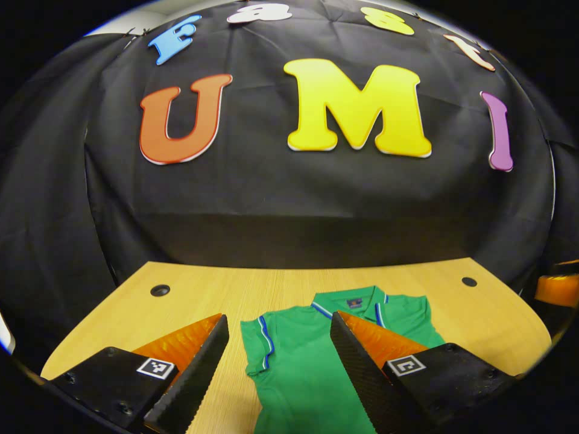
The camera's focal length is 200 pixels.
Going by depth from the camera, is the spot at (218, 299) the nearer one relative to the spot at (387, 193)? Yep.
What depth does the camera see the spot at (154, 182) at? I need it in inches. Answer in a sentence. The spot at (154, 182) sits about 14 in away.
Depth of the spot at (387, 110) from the viewer? I need it in inches. Answer in a sentence. That's 13 in.
Are the camera and the spot at (211, 131) separated by more than 5.9 in? Yep.
Quick one: depth of the spot at (164, 147)? I need it in inches. Tell me briefly. Close to 13 in.
